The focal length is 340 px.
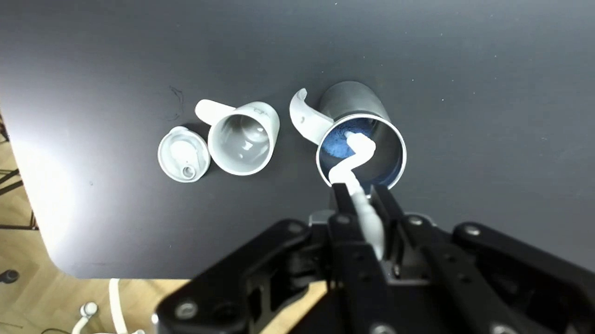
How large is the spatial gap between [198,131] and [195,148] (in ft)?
0.094

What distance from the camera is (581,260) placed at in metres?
0.608

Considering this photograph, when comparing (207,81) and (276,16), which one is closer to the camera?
(276,16)

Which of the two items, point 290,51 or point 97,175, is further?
point 97,175

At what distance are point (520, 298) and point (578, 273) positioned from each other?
0.055 ft

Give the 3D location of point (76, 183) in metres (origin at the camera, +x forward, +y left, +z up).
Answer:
(0.622, 0.407, -0.026)

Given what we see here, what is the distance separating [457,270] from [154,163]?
0.586 meters

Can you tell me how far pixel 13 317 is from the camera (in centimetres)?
176.9

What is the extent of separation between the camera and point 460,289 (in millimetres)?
84

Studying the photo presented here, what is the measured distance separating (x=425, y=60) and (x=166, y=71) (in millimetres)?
398

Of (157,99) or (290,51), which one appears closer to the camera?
(290,51)

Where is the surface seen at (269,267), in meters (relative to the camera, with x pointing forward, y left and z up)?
(0.102, 0.009, -0.030)

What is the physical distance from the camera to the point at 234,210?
0.618 meters

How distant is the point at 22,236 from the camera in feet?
5.233

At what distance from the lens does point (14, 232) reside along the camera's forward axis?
1.592 meters

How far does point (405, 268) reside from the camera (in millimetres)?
121

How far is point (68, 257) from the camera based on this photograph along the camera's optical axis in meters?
0.681
